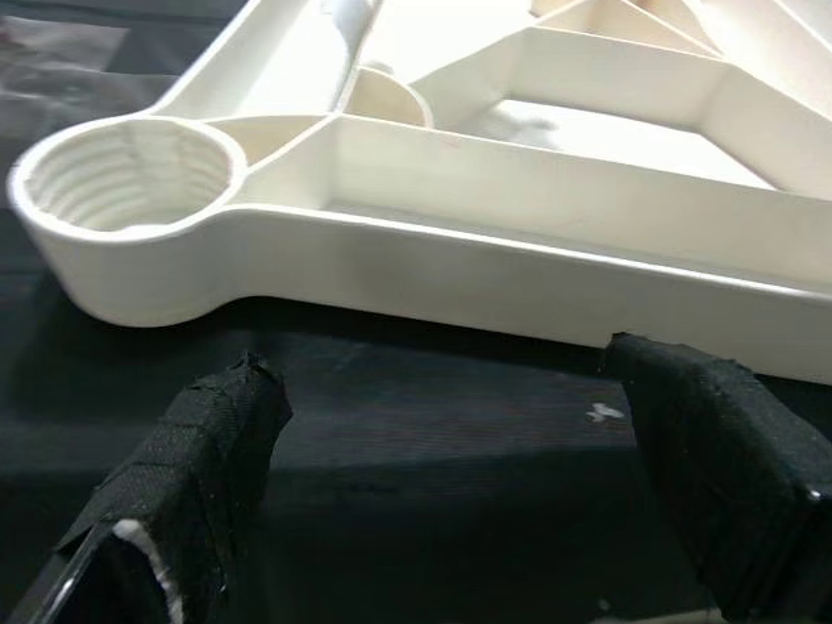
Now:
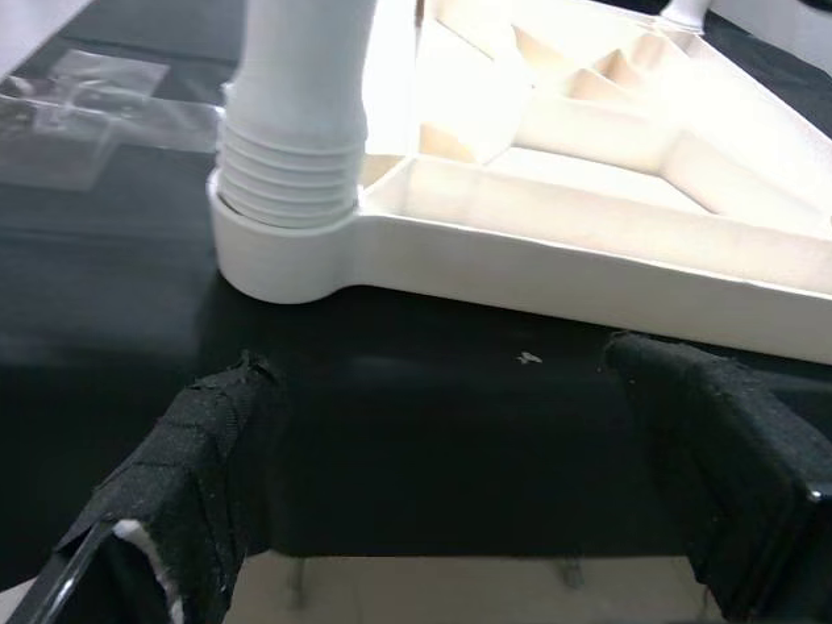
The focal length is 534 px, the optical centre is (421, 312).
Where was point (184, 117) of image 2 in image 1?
[142, 95]
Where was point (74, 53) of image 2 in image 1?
[8, 20]
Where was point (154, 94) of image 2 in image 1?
[108, 67]
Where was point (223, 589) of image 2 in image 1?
on the gripper
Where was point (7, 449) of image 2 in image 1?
out of view
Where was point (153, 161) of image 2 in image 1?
hidden
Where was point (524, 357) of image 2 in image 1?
[596, 408]
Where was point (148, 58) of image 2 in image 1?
[102, 21]
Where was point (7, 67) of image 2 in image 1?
out of view
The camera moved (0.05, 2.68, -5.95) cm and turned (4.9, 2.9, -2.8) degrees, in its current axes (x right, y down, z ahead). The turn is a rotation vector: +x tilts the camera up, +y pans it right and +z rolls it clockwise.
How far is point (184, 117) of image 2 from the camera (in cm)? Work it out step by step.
Match in image 1: (142, 95)
Lens distortion: small
Without the rotation = (142, 95) rotated by (-4.9, -2.9, 2.8) degrees = (126, 128)
Parallax in x = 126 − 184 = -58 px
Pixels from centre = 126 − 421 = -295 px
Depth = (focal length × move right − pixels from centre × move ahead) / parallax = (534 × 0.05 − (-295) × (-5.95)) / (-58) = (26.7 − 1755.25) / (-58) = -1728.55 / (-58) = 29.8 cm
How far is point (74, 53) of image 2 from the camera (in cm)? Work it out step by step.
Match in image 1: (8, 20)
Lens distortion: small
Without the rotation = (8, 20) rotated by (-4.9, -2.9, 2.8) degrees = (-3, 47)
Parallax in x = -3 − 74 = -77 px
Pixels from centre = -3 − 421 = -424 px
Depth = (focal length × move right − pixels from centre × move ahead) / parallax = (534 × 0.05 − (-424) × (-5.95)) / (-77) = (26.7 − 2522.8) / (-77) = -2496.1 / (-77) = 32.4 cm
